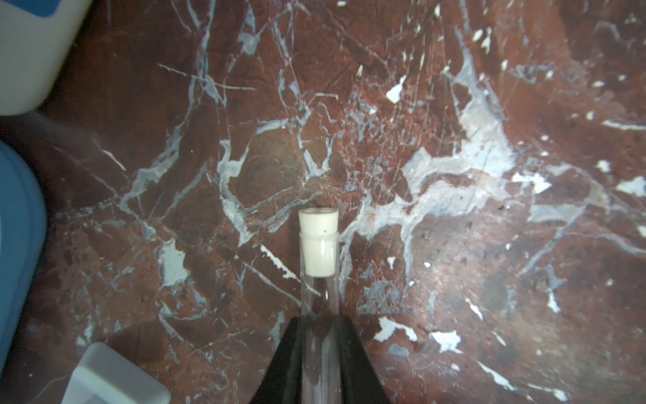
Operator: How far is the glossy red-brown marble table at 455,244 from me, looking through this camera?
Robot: 88 millimeters or so.
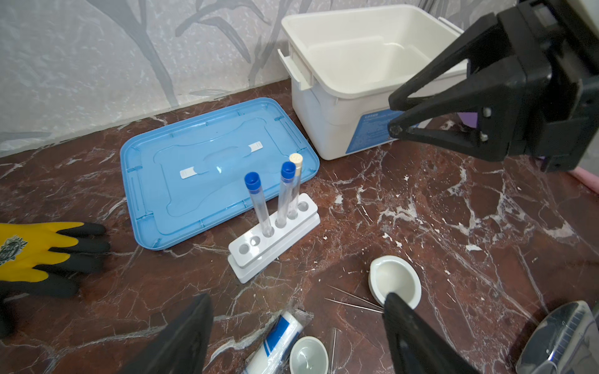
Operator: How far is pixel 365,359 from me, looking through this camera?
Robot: 277 millimeters or so.
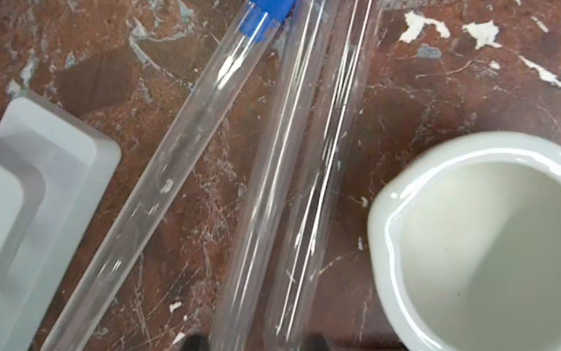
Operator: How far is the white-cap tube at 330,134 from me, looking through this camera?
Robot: 181 millimeters or so.
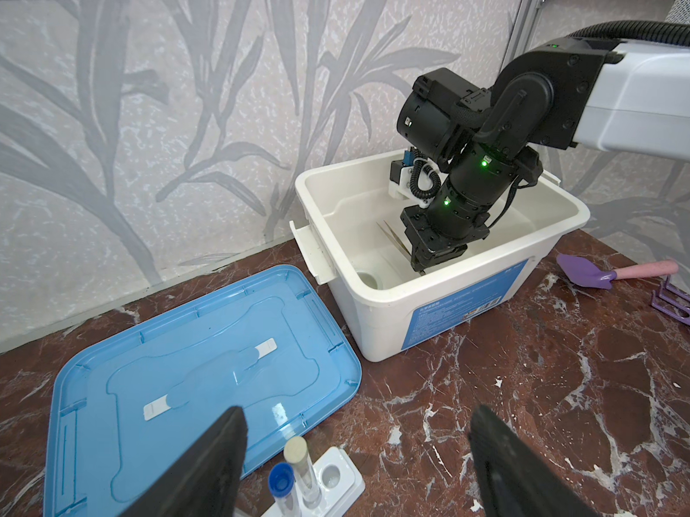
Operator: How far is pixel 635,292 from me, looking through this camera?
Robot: 481 millimeters or so.
